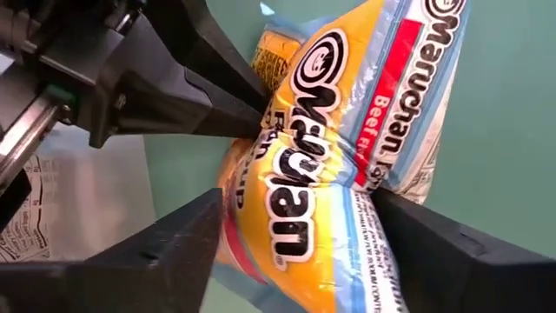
Q: Suppose you trimmed away the left half of the picture. Would most of the teal bin at pixel (491,192) remain?
A: Yes.
Q: If something struck the teal bin at pixel (491,192) on its left as seen in the photo, would the teal bin at pixel (491,192) move toward the middle or the edge of the frame?
A: The edge.
